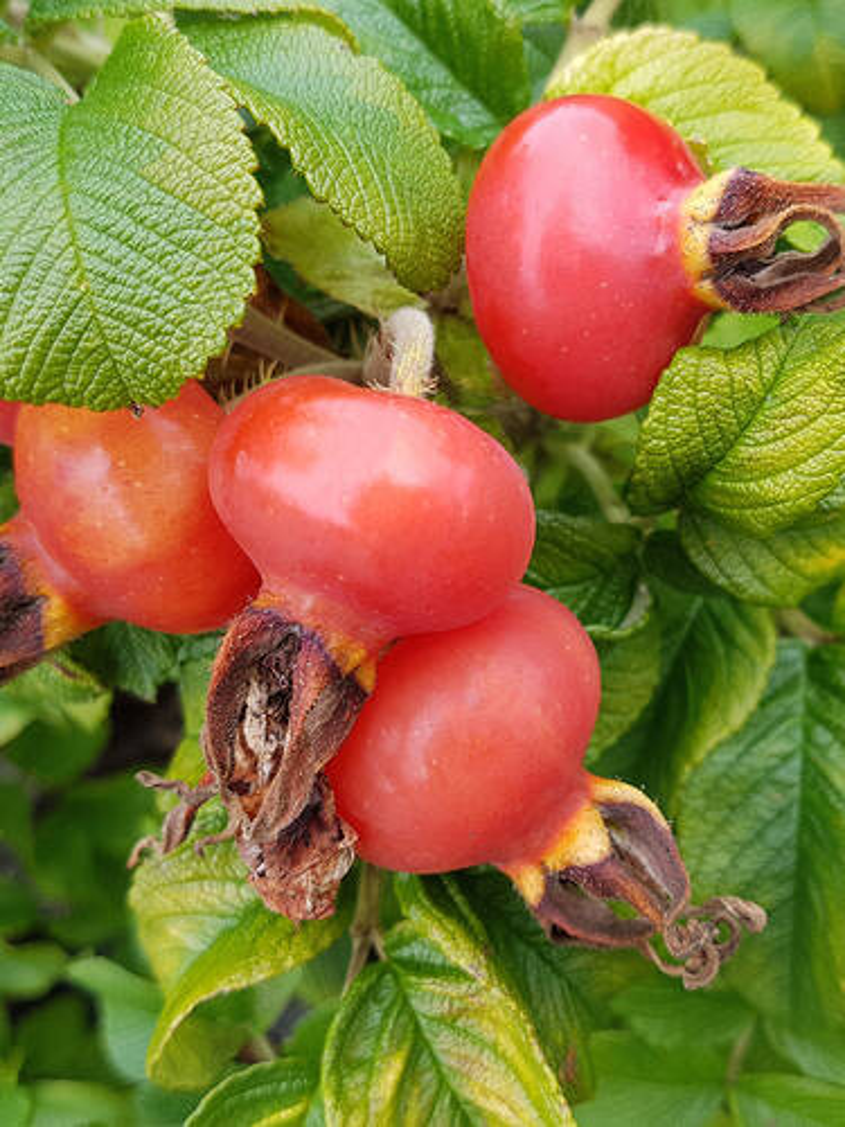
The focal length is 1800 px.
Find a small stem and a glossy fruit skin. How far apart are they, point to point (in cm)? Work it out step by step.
Small stem: pixel (366, 923), depth ≈ 16.4 cm
Glossy fruit skin: pixel (582, 255), depth ≈ 13.6 cm
Gap across the image ≈ 5.8 cm
Depth gap = 16.4 - 13.6 = 2.8 cm
Distance = √(gap across the image² + depth gap²) = √(5.8² + 2.8²) = 6.4 cm
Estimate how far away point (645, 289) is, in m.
0.14
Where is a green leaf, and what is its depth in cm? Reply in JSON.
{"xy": [345, 136], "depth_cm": 14.1}
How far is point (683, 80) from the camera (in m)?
0.16
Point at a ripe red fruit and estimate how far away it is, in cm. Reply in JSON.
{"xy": [341, 589], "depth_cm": 12.5}
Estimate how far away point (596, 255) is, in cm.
13.7
